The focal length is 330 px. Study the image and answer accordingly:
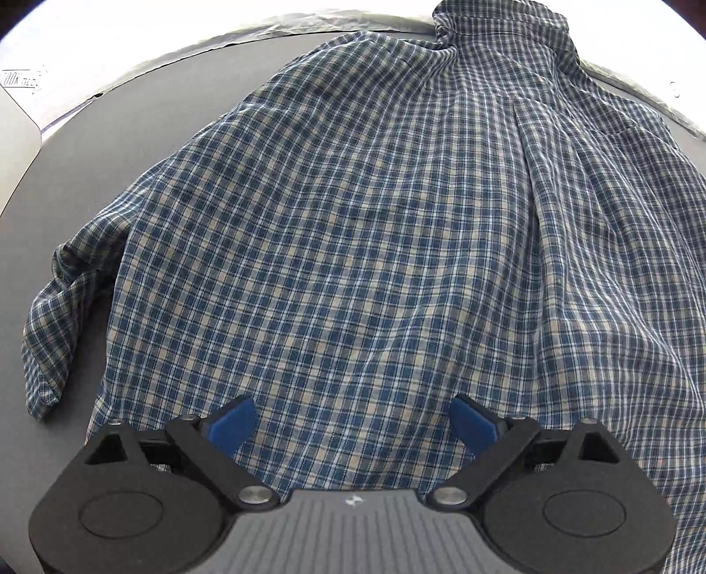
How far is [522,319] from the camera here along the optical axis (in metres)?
0.16

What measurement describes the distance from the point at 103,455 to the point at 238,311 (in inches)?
4.41

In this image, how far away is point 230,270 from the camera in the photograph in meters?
0.18

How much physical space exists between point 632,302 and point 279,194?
0.770 feet

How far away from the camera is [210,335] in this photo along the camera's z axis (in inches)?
6.60

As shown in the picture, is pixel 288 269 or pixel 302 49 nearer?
pixel 288 269

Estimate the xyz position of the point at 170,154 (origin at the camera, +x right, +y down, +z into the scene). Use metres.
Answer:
(-0.152, -0.139, 0.223)

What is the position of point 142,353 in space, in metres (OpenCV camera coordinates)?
(-0.115, 0.018, 0.157)

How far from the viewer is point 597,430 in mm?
74

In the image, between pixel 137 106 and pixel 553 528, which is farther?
pixel 137 106

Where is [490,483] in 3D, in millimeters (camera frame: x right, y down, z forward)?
(31, 36, 63)

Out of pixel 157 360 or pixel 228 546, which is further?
pixel 157 360

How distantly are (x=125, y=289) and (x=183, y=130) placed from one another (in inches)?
7.01

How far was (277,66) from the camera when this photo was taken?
26.6 centimetres

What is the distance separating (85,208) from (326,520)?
0.32 meters

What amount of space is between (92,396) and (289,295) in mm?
139

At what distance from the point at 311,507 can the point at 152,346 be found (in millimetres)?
147

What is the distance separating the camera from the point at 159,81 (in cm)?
29.7

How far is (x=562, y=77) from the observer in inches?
9.61

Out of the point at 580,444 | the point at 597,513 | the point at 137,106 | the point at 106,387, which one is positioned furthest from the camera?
the point at 137,106

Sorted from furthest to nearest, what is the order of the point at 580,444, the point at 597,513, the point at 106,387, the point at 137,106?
1. the point at 137,106
2. the point at 106,387
3. the point at 580,444
4. the point at 597,513

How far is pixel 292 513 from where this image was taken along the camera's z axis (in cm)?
5.5

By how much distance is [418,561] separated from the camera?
0.04 metres
